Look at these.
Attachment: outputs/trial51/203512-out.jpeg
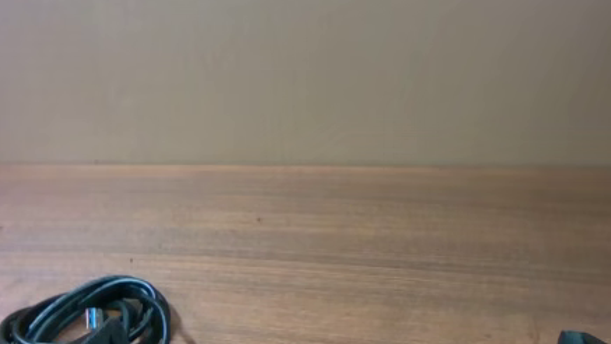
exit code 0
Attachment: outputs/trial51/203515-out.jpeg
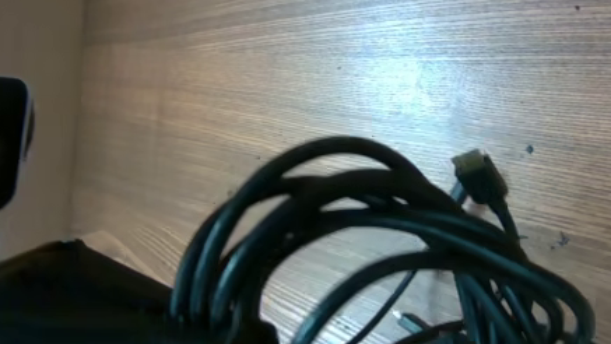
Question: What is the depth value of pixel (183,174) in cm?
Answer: roughly 56.0 cm

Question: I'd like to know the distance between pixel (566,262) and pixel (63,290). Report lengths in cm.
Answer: roughly 27.0 cm

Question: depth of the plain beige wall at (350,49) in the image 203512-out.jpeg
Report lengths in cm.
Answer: roughly 58.0 cm

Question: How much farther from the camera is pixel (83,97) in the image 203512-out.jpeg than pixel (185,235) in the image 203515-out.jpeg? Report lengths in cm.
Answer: 15.4 cm

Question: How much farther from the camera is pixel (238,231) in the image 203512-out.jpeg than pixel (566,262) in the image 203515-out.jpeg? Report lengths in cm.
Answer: 24.0 cm

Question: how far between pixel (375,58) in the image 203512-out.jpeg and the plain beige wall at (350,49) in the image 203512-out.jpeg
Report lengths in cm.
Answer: roughly 3.4 cm

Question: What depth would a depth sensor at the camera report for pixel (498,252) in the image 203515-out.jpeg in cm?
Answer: roughly 11.6 cm

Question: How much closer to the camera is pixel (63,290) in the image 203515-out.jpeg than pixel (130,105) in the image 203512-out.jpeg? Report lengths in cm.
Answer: 56.1 cm

